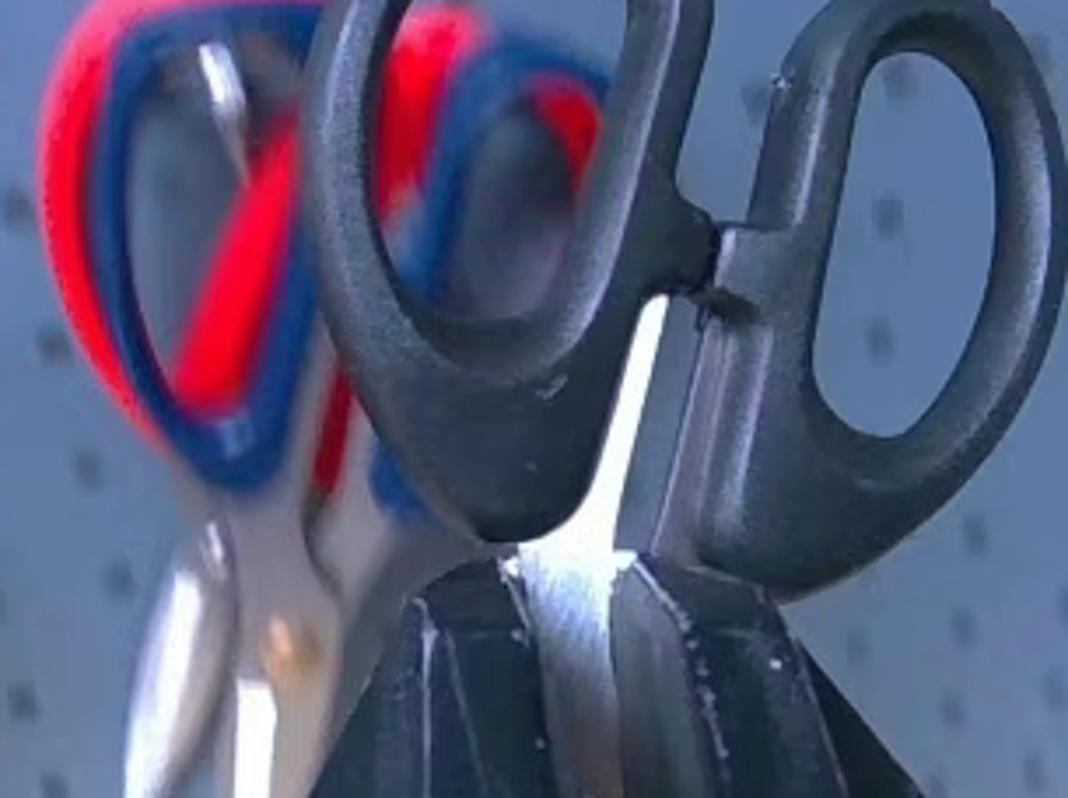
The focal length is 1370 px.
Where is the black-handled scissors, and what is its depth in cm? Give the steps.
Location: (786, 498)
Edges: (305, 89), (1027, 387)
Apparent size = sqrt((1027 - 305)^2 + (387 - 89)^2) = 781 px
Actual size: about 6.5 cm
Distance = focal length * actual size / apparent size = 1370 * 6.5 / 781 = 11.4 cm
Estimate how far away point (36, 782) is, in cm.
27.5
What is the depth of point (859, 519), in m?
0.111
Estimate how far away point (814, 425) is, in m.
0.110
